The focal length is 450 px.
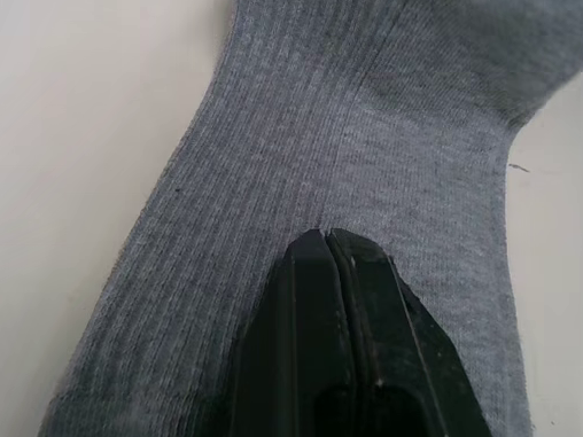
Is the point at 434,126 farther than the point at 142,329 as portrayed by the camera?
Yes

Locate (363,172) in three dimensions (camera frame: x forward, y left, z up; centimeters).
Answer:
(10.6, -1.7, 1.1)

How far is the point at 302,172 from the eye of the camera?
0.333 ft

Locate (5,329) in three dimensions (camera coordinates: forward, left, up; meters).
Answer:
(0.103, 0.065, -0.025)

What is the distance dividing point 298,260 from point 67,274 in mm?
65

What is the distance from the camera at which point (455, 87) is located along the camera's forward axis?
0.113 m

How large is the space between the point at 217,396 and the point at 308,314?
0.88 inches

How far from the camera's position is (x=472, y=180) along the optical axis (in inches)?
4.41

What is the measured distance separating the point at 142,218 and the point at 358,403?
5.2cm

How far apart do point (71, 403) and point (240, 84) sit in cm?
7.3

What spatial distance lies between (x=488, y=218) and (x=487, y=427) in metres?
0.064

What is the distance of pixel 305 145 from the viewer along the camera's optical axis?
0.104 m

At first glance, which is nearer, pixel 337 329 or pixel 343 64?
pixel 337 329

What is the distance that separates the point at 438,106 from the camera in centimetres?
11.4

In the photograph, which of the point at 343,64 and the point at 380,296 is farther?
the point at 343,64

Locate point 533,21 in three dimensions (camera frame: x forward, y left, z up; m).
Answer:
(0.105, -0.058, 0.047)

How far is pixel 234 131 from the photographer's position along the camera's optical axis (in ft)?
0.330

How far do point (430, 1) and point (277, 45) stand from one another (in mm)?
39

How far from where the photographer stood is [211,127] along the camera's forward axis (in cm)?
9.9

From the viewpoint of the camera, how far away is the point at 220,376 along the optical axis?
0.248 feet

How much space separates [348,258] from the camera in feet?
0.250
